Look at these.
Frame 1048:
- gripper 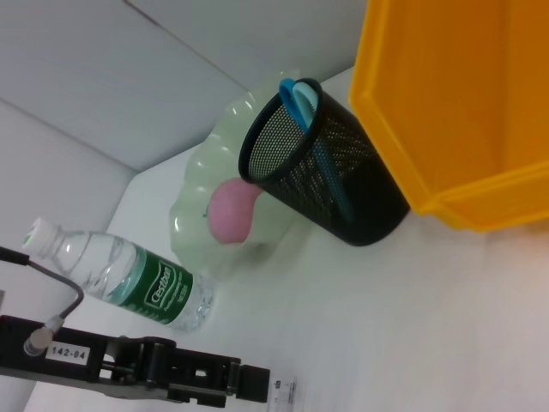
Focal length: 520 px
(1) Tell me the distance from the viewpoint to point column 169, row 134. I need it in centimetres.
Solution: 79.9 centimetres
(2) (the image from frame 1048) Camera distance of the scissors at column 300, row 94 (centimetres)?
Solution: 34.0 centimetres
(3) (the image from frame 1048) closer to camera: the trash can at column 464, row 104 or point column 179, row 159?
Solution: the trash can at column 464, row 104
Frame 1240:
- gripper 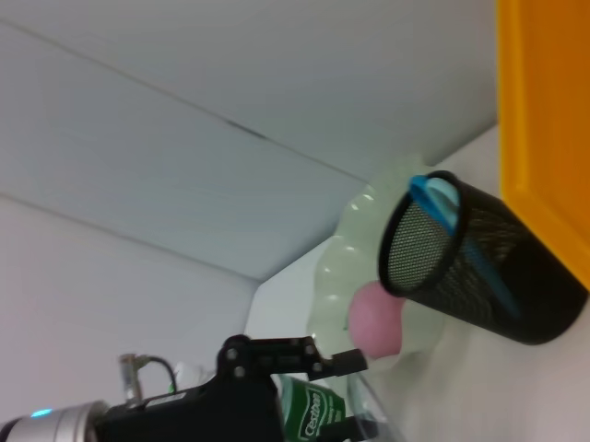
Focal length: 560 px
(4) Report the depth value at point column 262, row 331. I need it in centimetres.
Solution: 87.1 centimetres
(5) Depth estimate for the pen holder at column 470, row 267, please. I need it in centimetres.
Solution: 31.5 centimetres
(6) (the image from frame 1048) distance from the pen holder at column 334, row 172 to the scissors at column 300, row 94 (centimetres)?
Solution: 5.5 centimetres
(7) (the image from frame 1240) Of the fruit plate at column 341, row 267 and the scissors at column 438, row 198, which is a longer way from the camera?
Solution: the fruit plate
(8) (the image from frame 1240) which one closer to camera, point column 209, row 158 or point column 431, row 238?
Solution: point column 431, row 238
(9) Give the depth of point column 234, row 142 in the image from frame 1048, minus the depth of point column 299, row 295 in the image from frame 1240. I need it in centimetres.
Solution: -20.6 centimetres
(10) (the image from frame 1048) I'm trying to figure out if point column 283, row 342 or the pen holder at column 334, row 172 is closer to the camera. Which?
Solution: the pen holder at column 334, row 172
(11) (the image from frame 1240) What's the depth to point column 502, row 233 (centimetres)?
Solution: 32.2 centimetres
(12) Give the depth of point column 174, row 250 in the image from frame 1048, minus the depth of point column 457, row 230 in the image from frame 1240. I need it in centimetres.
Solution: 21.0 centimetres
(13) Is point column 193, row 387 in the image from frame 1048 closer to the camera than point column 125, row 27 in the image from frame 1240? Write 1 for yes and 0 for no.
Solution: 1
